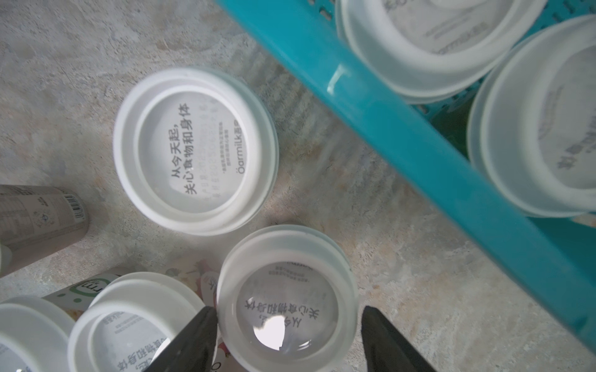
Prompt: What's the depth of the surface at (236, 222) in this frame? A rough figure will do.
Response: The camera is 0.10 metres from the surface at (236, 222).

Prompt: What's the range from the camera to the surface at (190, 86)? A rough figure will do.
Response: Estimated at 0.09 metres.

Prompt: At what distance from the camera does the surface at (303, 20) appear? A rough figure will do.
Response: 0.06 metres from the camera.

